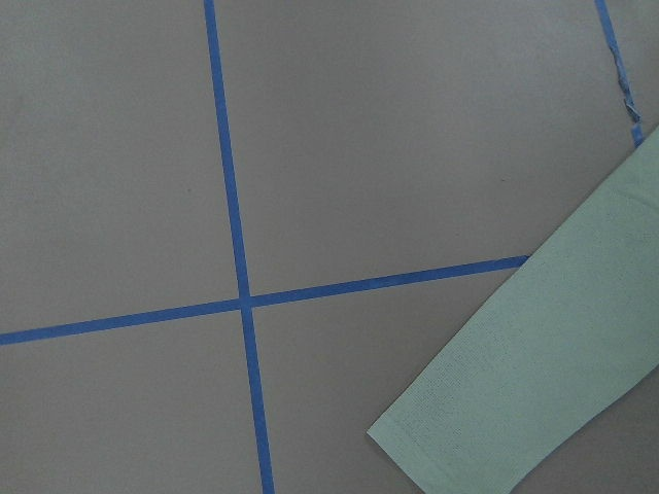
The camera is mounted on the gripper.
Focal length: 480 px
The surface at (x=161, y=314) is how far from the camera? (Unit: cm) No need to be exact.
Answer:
43 cm
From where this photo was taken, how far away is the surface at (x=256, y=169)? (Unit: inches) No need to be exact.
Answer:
18 in
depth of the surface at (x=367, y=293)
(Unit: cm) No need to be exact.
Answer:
44 cm
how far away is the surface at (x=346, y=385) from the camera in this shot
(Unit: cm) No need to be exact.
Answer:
43 cm
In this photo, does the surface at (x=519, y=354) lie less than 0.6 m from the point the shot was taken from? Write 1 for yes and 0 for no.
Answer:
1
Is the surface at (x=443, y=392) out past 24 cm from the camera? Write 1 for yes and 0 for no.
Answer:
1
